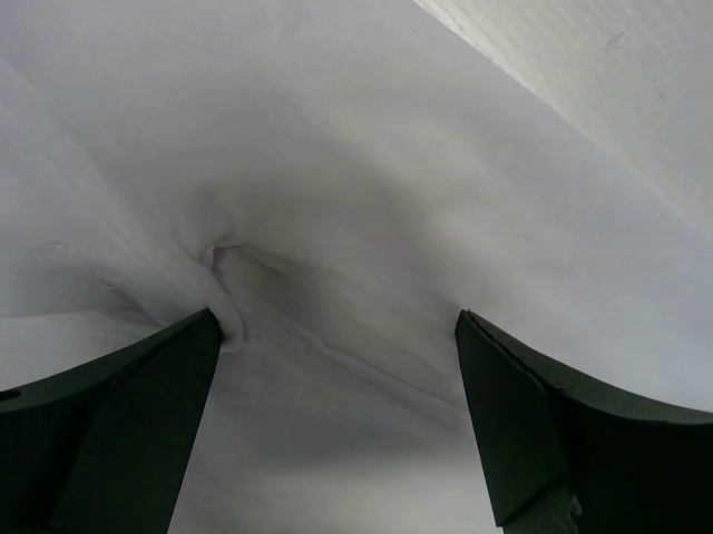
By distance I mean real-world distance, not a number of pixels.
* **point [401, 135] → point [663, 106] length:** 85 millimetres
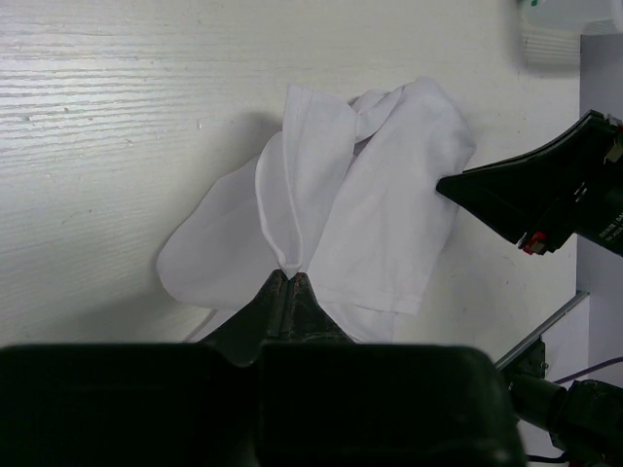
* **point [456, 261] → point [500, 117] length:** 183 millimetres
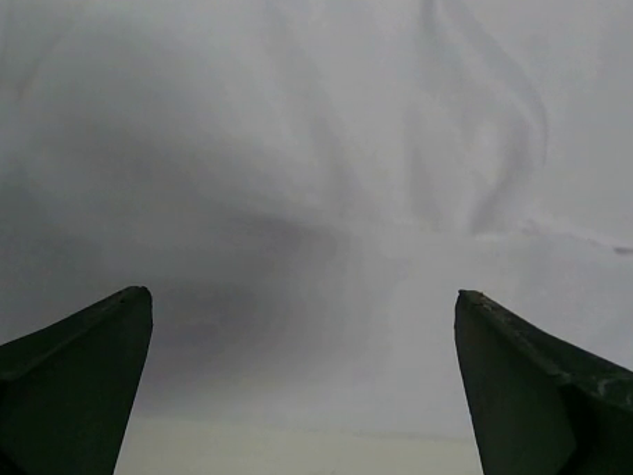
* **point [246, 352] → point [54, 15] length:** 139 millimetres
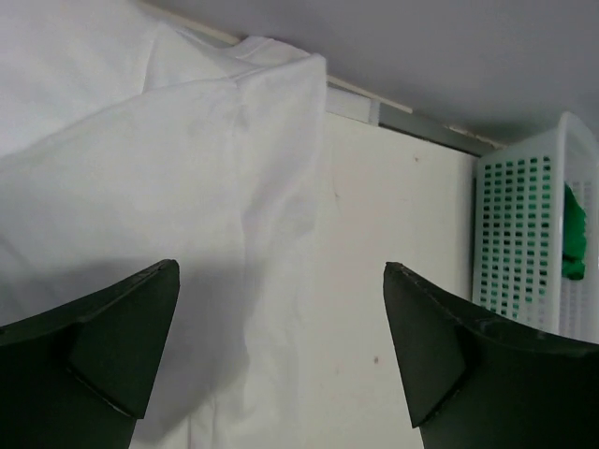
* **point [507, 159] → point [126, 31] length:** 426 millimetres
